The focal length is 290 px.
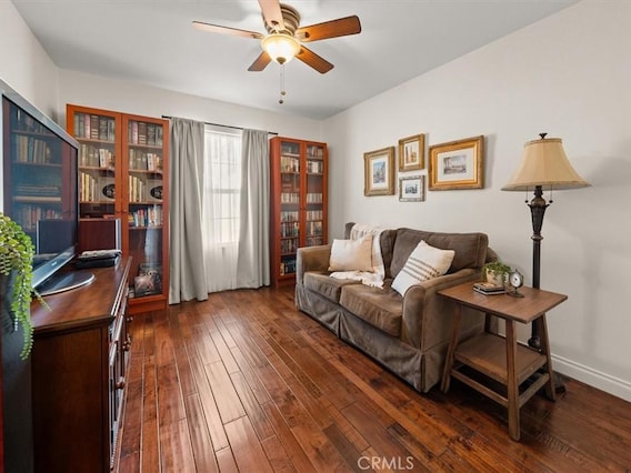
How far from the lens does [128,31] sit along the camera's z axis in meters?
2.28

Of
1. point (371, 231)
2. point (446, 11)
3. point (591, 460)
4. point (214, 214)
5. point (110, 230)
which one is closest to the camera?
point (591, 460)

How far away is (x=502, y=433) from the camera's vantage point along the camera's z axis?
4.64 ft

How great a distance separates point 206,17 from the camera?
2.09m

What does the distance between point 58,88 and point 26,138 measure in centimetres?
216

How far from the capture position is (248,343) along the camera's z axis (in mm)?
2403

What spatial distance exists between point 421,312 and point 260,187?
282 centimetres

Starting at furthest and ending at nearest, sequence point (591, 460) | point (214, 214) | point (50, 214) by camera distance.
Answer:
point (214, 214) > point (50, 214) > point (591, 460)

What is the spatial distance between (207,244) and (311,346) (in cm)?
211

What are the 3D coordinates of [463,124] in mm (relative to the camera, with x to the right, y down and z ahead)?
(1323, -989, 2480)

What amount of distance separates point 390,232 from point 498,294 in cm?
130

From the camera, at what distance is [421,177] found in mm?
2875

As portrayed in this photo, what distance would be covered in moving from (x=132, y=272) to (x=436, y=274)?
302cm

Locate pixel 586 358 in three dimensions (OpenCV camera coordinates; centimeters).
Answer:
(182, 82, 183)

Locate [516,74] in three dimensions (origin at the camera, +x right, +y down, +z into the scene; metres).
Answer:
(1.54, -1.24, 2.12)

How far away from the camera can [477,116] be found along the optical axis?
238 centimetres

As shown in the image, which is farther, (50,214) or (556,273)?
(556,273)

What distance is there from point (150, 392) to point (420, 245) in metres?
2.13

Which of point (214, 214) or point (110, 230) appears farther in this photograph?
point (214, 214)

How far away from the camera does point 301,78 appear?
9.69 feet

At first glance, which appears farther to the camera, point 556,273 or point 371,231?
point 371,231

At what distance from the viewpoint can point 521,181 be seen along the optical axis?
1.62m

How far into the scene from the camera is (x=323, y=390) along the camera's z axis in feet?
5.88
